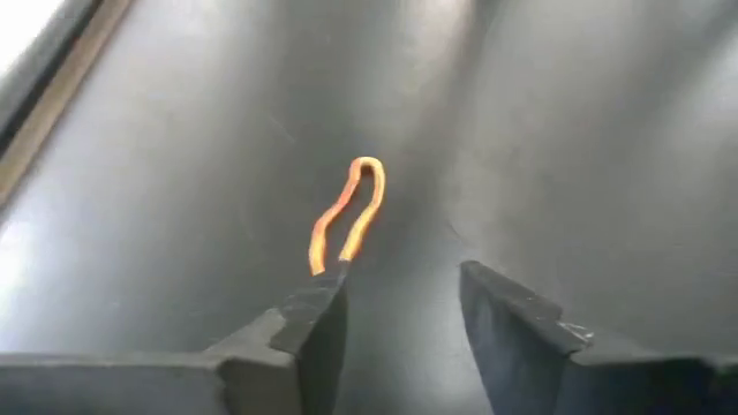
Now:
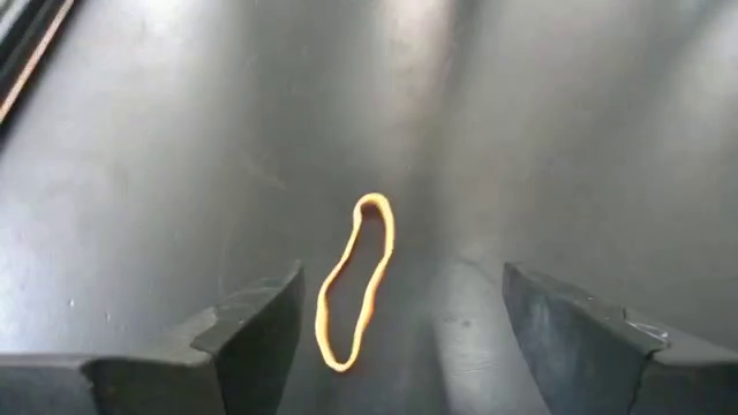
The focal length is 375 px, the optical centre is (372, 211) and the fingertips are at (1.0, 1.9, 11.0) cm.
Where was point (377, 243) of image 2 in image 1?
[368, 196]
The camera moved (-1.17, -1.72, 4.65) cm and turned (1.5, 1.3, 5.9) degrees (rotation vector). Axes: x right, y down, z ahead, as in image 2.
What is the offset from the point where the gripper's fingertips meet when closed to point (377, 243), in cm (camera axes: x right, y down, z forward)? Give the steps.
Same point in image 1: (368, 196)
Lens distortion: small
Without the rotation = (368, 196) rotated by (-1.5, -1.3, -5.9) degrees = (358, 207)
Parallax in y = 207 − 243 = -36 px
Pixels from centre = 207 − 211 = -4 px
Depth = (focal length × move down − pixels from centre × move ahead) ÷ parallax = (375 × (-1.72) − (-4) × 4.65) ÷ (-36) = (-645 − (-18.6)) ÷ (-36) = -626.4 ÷ (-36) = 17.4 cm
Right of the camera = (x − centre x) × depth ÷ focal length = (377 − 372) × 17.4 ÷ 375 = 0.2 cm
Down from the camera = (y − centre y) × depth ÷ focal length = (243 − 211) × 17.4 ÷ 375 = 1.5 cm
From the fingertips = (right, down, depth) − fingertips = (0.2, 1.5, 17.4) − (1.0, 1.9, 11.0) = (-0.8, -0.4, 6.4) cm
Between the fingers? no
